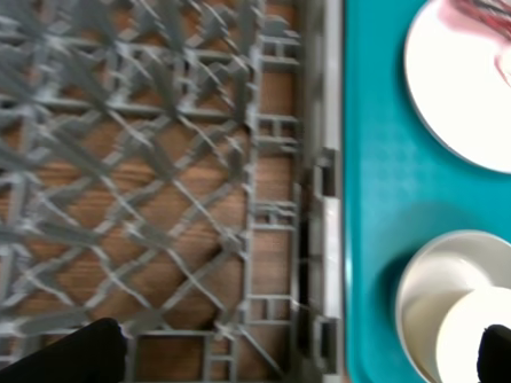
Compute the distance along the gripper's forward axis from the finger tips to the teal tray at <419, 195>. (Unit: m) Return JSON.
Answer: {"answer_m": 0.228}
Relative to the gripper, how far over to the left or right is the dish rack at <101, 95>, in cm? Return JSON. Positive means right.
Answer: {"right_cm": -14.6}
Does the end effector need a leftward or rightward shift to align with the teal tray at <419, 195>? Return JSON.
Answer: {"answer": "right"}
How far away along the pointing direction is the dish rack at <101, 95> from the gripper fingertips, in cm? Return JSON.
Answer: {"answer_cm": 20.6}
